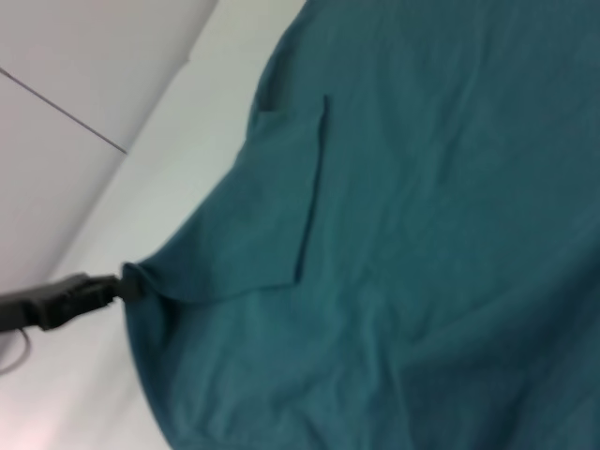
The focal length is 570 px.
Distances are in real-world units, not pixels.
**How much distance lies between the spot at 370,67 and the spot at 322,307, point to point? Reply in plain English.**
Approximately 22.0cm.

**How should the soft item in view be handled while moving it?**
Grip an edge and lift slowly.

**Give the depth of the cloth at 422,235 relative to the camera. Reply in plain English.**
Depth: 34.2cm.

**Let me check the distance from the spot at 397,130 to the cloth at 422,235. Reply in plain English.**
My estimate is 10.1cm.

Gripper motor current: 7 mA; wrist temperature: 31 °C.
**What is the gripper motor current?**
The gripper motor current is 7 mA.

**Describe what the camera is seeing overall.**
A large piece of teal fabric lies spread over a pale surface, with one part of its edge folded over. A dark gripper at the left is at the fabric's edge. Behind it is a plain whitish area with a thin dark line, and the picture is a little blurry.

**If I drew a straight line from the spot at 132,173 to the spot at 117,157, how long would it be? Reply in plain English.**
They're about 8.7cm apart.

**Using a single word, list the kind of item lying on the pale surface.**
Fabric

